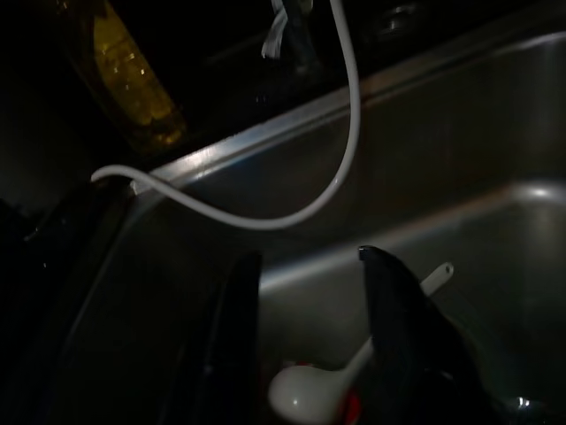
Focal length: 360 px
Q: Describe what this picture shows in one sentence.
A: A dimly lit metal sink holds a white ladle-like spoon near two dark gripper fingers, with a white hose or cable curving above and a yellowish bottle-like object at the upper left.
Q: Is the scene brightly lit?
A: No, the scene is quite dark.
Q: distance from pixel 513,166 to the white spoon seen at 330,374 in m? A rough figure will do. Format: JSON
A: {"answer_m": 0.29}
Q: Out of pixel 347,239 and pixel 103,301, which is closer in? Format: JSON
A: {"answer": "pixel 103,301"}
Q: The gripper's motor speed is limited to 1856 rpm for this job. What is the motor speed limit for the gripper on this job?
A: 1856 rpm
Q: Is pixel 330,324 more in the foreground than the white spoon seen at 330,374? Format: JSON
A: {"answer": false}
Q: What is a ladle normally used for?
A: Scooping and serving liquids
